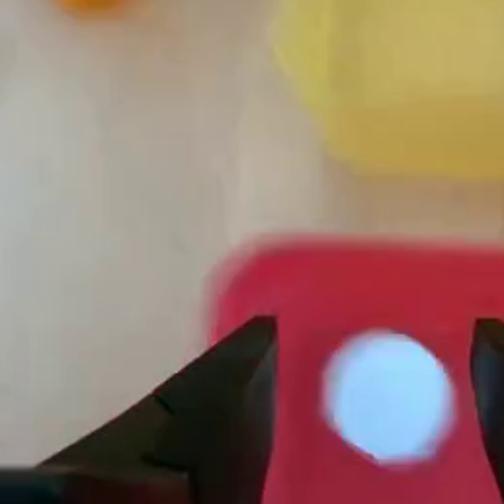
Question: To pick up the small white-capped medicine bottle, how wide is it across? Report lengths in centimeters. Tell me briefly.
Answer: roughly 2.9 cm

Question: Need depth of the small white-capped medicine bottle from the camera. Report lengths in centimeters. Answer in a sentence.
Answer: The small white-capped medicine bottle sits about 13.9 cm away.

